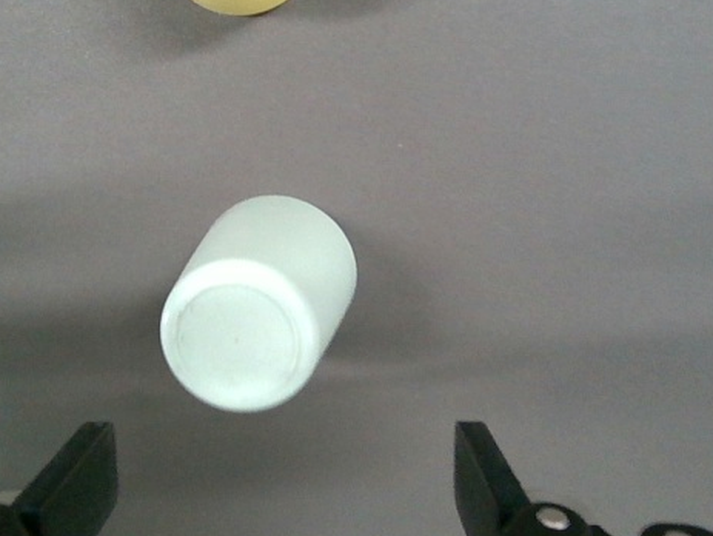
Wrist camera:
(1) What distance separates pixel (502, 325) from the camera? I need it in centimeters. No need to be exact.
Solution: It's roughly 29 cm from the lens.
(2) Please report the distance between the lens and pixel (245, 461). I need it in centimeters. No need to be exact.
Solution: Roughly 32 cm.
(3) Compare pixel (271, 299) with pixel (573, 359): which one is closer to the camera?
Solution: That would be pixel (271, 299).
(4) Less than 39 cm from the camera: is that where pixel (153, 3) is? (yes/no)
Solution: Yes
